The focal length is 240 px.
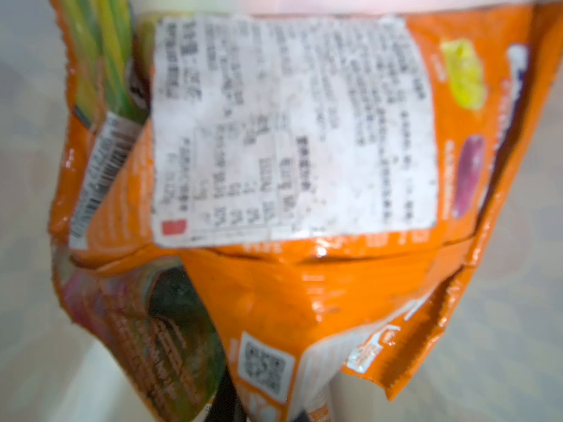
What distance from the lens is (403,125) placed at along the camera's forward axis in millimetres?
48

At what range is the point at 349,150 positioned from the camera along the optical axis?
47 mm

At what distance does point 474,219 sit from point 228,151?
0.186 ft

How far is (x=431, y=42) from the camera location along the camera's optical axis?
0.053 meters

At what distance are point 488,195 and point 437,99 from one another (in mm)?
27

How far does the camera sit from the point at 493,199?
6.1cm

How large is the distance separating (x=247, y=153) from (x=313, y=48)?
25 mm

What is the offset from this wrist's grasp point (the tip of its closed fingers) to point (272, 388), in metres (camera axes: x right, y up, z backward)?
(0.008, 0.013, 0.037)

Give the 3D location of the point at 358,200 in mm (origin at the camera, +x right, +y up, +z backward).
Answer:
(15, 2, -47)

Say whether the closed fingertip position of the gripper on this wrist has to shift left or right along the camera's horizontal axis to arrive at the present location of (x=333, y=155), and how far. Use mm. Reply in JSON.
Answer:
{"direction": "right", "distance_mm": 20}

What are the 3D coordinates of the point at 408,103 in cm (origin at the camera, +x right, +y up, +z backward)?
(2.5, 2.0, -4.9)

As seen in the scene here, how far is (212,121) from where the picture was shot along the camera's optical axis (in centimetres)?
4.7

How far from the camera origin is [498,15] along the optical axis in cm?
5.4

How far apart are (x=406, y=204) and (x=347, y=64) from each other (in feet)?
0.096

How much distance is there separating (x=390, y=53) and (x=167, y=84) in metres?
0.046

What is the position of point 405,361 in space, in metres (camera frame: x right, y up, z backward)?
(0.048, -0.055, -0.097)

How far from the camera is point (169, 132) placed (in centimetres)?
4.6

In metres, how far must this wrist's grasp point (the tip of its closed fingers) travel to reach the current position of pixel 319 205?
0.073

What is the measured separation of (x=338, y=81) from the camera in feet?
0.160

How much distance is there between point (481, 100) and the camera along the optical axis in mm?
53
